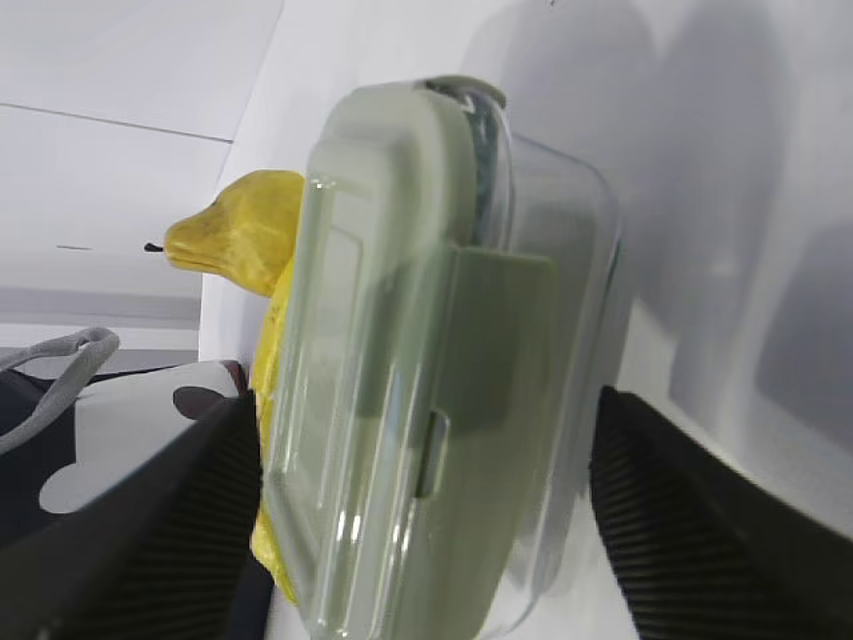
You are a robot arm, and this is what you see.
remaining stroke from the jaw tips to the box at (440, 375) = 1.1 cm.
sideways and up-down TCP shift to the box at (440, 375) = Right 0.4 cm, up 0.6 cm.
